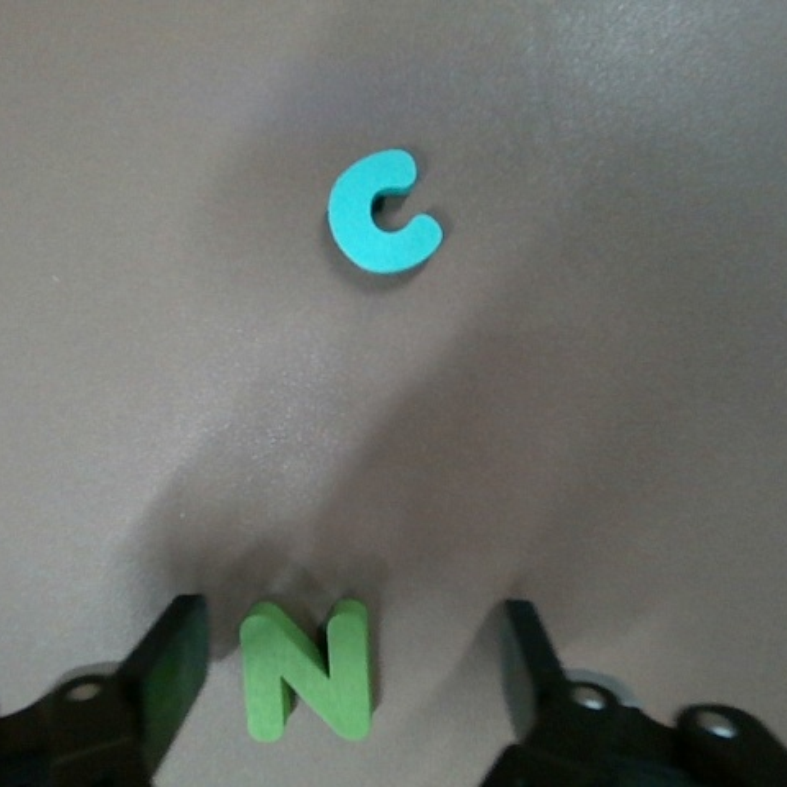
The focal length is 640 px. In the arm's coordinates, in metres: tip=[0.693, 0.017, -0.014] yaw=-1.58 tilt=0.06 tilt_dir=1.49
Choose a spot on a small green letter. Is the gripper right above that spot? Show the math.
Small green letter: pixel (281, 656)
Spot straight below the gripper: (353, 640)
Gap right in the image ~ -0.014 m
Gap up in the image ~ 0.005 m, ignoring height (the point only appears below the landing spot because of the viewpoint)
Image right, in the arm's axes = (cos(yaw), sin(yaw)) = (cos(-1.58), sin(-1.58)) = (-0.009, -1.000)
Image up, in the arm's axes = (-sin(yaw), cos(yaw)) = (1.000, -0.009)
Move = gap right * image right + gap up * image up = -0.014 * (-0.009, -1.000) + 0.005 * (1.000, -0.009) = (0.005, 0.014) m
New position = tip + move = (0.693, 0.017) + (0.005, 0.014) = (0.698, 0.031) m
Distance to move = sqrt(0.005**2 + 0.014**2) = 0.015 m
Lined up (within 0.02 m)? 0.015 < 0.02, so yes
